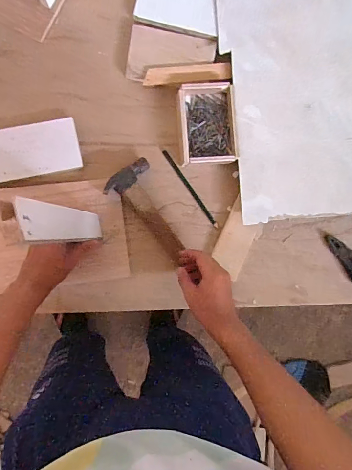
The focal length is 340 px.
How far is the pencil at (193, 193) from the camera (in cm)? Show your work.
Opposite edges: (162, 150), (217, 228)
Physical size across the view ≈ 16.9 cm
Size in pixels = √((217 − 162)² + (228 − 150)²) = 95 px
Distance = focal length × physical size / size in pixels = 340 × 16.9 / 95 = 60.5 cm
